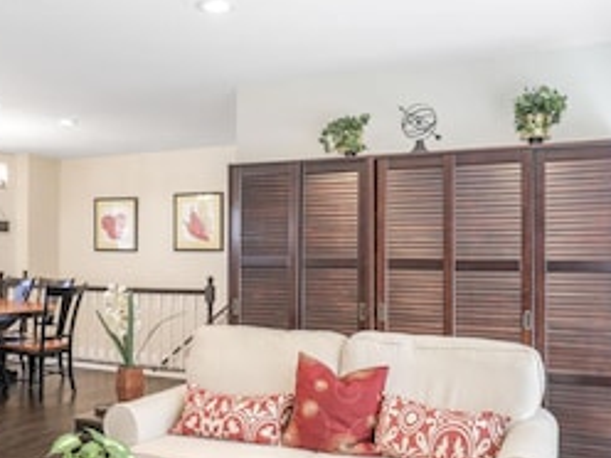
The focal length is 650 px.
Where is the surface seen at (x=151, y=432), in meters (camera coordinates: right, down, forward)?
(-0.74, 0.97, 3.05)

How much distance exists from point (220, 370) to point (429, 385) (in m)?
1.06

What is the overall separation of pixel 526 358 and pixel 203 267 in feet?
17.0

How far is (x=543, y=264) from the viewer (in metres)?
3.58

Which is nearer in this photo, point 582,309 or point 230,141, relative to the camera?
point 582,309

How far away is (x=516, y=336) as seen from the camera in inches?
143

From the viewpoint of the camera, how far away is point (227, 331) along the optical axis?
349cm

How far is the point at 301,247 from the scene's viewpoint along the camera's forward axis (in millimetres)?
4161

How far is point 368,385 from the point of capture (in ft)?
9.78

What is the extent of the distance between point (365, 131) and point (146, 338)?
12.9ft

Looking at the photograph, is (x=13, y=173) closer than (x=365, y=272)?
No

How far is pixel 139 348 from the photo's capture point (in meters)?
7.17

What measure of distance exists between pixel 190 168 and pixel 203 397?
494cm

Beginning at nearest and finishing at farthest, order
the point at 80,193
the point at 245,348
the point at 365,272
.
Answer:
1. the point at 245,348
2. the point at 365,272
3. the point at 80,193

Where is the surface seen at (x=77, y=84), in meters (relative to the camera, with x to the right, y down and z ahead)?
(-1.70, -1.06, 4.80)

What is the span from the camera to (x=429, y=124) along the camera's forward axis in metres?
4.36

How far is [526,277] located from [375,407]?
4.01 ft

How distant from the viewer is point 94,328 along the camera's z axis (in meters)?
7.78

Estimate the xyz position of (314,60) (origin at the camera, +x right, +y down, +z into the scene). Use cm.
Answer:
(5, -109, 431)

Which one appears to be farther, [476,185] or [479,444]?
[476,185]

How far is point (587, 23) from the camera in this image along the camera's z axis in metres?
3.63

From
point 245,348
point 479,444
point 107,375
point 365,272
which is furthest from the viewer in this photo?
point 107,375

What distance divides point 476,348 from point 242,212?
1916 mm
